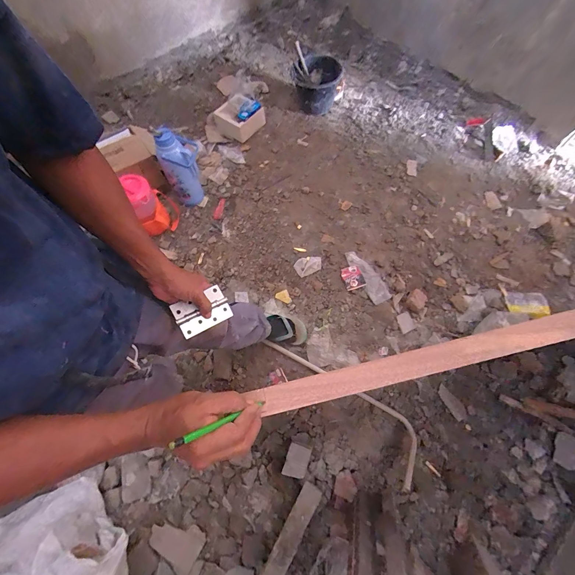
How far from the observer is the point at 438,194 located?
1.426 metres

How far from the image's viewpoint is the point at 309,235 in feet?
4.531

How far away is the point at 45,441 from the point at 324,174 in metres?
1.463

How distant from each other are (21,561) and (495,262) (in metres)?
1.991

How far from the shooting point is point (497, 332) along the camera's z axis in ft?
1.270

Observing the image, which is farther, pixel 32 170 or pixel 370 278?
pixel 370 278

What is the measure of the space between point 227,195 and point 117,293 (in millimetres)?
1100

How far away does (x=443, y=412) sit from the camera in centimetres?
108.2

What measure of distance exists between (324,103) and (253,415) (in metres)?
1.659

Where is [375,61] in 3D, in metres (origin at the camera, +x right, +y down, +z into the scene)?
(0.458, -1.178, 1.514)

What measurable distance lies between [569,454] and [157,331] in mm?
1314

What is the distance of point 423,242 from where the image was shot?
1348 mm

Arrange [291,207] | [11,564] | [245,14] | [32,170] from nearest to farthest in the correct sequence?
[32,170] < [11,564] < [291,207] < [245,14]

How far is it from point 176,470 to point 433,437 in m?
0.925

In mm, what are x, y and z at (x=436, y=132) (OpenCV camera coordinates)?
(783, -814, 1527)

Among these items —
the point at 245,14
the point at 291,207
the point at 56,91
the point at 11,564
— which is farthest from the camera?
the point at 245,14

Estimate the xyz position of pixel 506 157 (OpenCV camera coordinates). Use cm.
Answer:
(106.0, -62.9, 140.6)

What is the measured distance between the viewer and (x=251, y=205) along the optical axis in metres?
1.439

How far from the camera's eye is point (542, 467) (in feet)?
3.115

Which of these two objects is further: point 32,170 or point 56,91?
point 32,170

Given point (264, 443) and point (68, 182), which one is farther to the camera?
point (264, 443)

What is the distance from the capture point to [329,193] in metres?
1.443

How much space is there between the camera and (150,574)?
0.924 metres
